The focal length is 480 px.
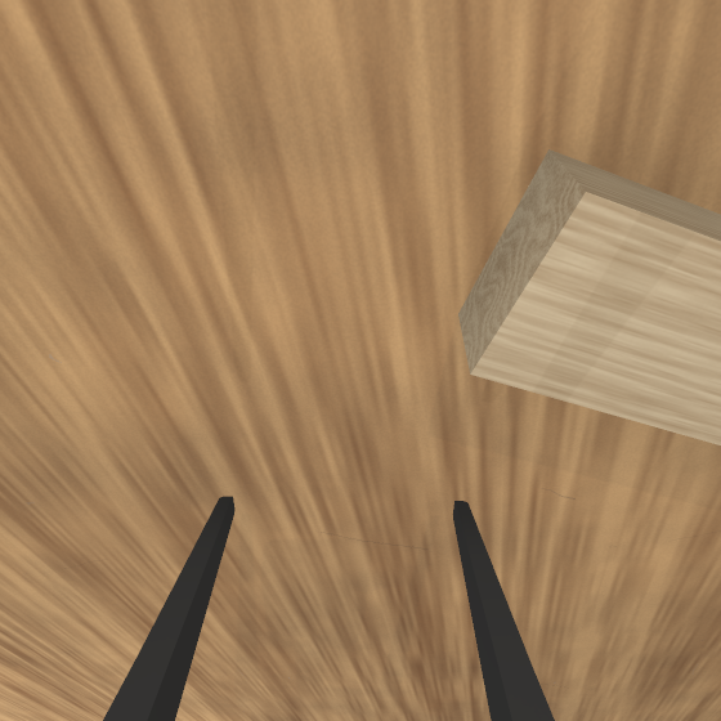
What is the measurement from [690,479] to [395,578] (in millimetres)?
125

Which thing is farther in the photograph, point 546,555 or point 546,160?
point 546,555

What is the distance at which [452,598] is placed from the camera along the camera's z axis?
22.7 cm

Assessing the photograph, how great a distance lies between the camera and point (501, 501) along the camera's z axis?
0.18m

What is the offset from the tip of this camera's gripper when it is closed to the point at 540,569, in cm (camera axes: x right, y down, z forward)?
(8.3, 4.5, 5.8)

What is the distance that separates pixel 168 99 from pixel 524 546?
0.635ft

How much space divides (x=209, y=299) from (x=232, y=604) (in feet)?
0.60

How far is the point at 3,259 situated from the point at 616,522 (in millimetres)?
215

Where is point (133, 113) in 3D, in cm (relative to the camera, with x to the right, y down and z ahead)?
(-4.7, -5.1, 9.8)

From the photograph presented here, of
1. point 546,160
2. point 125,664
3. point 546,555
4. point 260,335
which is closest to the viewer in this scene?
point 546,160

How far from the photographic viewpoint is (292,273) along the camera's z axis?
120 millimetres

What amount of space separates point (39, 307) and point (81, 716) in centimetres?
41.6

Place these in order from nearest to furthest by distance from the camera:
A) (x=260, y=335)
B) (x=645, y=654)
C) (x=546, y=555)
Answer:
(x=260, y=335) → (x=546, y=555) → (x=645, y=654)

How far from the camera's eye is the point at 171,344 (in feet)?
0.45

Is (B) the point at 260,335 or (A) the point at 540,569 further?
(A) the point at 540,569

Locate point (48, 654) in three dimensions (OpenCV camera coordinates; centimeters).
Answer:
(-19.5, 18.3, 29.9)

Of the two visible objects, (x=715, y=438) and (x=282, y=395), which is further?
(x=282, y=395)

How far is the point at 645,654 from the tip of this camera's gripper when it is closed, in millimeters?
224

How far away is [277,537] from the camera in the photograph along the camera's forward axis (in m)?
0.20

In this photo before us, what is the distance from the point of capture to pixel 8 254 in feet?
0.40

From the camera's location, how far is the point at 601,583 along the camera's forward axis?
213 millimetres

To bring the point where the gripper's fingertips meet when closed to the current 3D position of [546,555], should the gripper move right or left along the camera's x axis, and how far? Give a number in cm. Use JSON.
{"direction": "right", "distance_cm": 8.2}

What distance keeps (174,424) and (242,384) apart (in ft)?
0.10

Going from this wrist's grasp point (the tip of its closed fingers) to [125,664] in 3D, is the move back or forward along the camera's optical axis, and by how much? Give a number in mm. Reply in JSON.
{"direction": "forward", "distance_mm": 155}

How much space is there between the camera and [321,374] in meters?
0.14

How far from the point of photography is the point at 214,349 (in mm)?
137

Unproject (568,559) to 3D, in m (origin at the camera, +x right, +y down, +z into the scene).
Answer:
(0.087, 0.083, 0.201)
